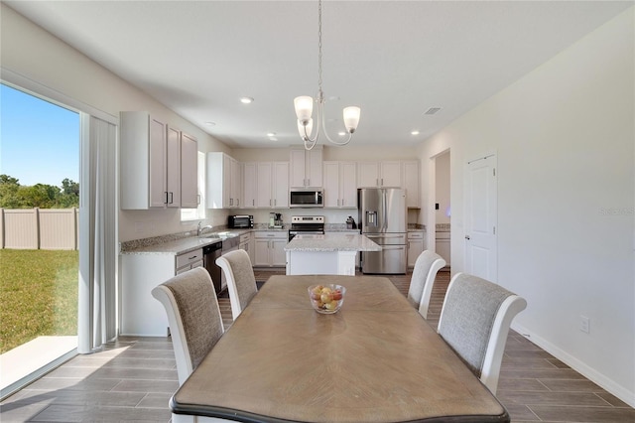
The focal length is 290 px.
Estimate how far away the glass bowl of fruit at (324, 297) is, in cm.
143.0
